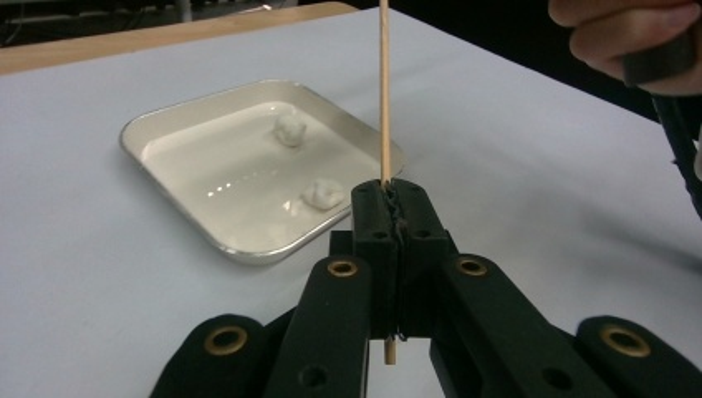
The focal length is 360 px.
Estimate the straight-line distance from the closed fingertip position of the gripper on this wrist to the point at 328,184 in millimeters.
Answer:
137

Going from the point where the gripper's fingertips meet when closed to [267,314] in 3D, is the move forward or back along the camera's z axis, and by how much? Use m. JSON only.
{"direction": "forward", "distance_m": 0.064}

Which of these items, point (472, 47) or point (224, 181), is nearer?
point (224, 181)

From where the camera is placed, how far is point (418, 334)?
0.275 ft

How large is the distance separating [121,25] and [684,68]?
2.113 meters

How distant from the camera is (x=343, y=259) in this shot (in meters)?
0.077

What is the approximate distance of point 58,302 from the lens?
0.541 ft

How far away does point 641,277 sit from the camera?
0.783 feet

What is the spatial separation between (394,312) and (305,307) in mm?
28

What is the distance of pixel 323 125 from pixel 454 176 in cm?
11.5

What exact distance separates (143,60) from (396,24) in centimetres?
35.0

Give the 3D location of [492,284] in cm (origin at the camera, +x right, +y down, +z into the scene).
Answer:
(2.7, 1.6, 6.9)

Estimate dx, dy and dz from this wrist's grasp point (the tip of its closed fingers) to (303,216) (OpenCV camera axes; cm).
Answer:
(-3.9, 0.3, 11.2)

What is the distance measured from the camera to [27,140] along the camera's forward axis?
0.237 meters

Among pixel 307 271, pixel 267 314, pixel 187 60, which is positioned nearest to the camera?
pixel 267 314

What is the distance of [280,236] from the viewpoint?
0.212m

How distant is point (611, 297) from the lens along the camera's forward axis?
222 millimetres

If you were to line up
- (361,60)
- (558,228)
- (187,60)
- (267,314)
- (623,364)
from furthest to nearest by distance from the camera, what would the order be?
(361,60)
(187,60)
(558,228)
(267,314)
(623,364)

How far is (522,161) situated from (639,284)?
0.420 ft

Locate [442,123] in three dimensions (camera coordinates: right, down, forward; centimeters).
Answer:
(8.7, -7.2, 34.3)

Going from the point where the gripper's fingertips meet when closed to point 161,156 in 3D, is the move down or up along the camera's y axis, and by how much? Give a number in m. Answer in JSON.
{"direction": "up", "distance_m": 0.036}

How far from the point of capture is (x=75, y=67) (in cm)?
30.7

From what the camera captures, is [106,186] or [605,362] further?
[106,186]

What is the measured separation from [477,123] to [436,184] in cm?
11.9

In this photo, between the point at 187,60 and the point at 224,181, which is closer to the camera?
the point at 224,181

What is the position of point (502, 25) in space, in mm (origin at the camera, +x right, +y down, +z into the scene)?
(325, -373, 767)

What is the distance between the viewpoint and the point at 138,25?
1.716 meters
